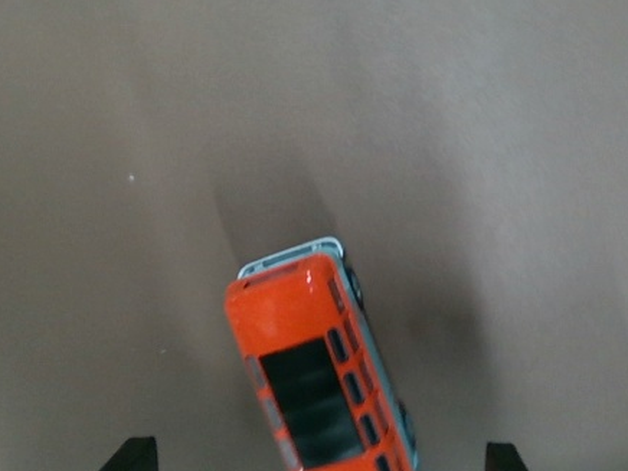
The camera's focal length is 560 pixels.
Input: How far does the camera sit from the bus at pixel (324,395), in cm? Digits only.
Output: 21.1
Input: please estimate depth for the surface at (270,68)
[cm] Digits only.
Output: 25.6
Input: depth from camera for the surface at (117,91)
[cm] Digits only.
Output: 27.0
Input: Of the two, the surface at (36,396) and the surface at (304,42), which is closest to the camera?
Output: surface at (304,42)
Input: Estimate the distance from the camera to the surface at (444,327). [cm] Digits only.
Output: 25.5
